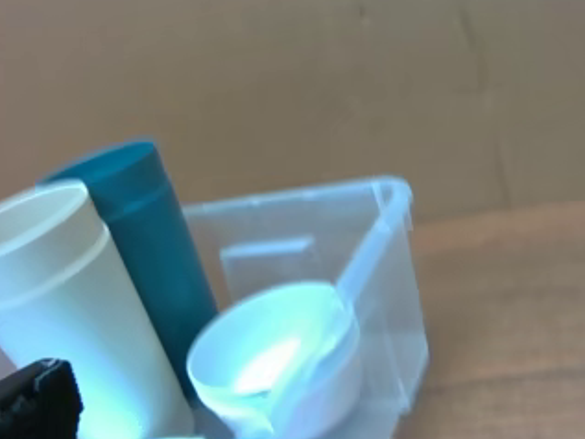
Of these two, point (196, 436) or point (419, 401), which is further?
point (196, 436)

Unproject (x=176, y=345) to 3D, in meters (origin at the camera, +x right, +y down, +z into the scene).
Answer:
(-0.088, 0.097, 0.481)

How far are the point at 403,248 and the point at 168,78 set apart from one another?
16.93 inches

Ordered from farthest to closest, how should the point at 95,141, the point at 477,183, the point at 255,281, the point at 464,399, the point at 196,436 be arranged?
the point at 95,141 → the point at 477,183 → the point at 255,281 → the point at 196,436 → the point at 464,399

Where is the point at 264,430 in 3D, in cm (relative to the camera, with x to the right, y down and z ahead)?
(-1.0, 8.3, 24.3)

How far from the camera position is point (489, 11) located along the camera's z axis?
0.538m

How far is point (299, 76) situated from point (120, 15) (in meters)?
0.226

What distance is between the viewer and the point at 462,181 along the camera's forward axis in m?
0.636

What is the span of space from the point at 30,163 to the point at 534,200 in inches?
26.70

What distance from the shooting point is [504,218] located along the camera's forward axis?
61.2 centimetres

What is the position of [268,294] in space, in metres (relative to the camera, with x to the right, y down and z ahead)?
(-0.017, 0.059, 0.486)

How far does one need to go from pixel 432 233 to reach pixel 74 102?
485 mm

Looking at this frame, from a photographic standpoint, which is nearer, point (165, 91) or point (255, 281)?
point (255, 281)

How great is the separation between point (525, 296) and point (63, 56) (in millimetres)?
610

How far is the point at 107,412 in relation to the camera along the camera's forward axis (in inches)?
16.25

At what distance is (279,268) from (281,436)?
25.8 centimetres

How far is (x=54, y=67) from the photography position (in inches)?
30.46

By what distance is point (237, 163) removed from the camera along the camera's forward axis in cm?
73.8

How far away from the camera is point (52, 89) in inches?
31.26

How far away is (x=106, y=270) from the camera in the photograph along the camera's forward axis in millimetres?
388

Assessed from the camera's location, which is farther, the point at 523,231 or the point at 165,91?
the point at 165,91

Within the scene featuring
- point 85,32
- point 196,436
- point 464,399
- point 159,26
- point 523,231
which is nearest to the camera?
point 464,399

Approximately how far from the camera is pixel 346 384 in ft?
1.310
